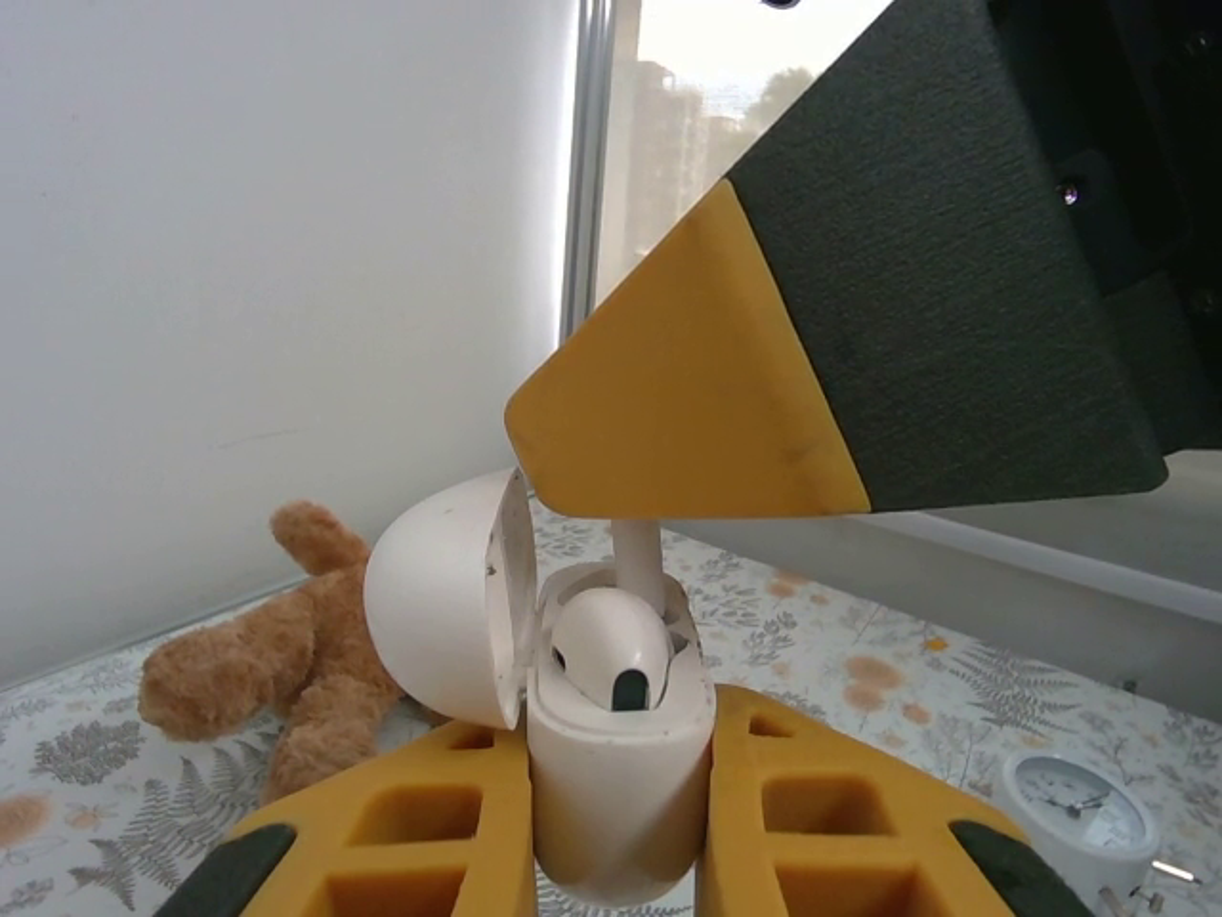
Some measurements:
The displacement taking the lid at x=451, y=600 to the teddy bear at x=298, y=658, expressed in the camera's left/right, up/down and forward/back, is 17cm left, 11cm down and 39cm forward.
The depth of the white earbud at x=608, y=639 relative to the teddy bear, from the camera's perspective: closer.
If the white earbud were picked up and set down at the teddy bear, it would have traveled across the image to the left.
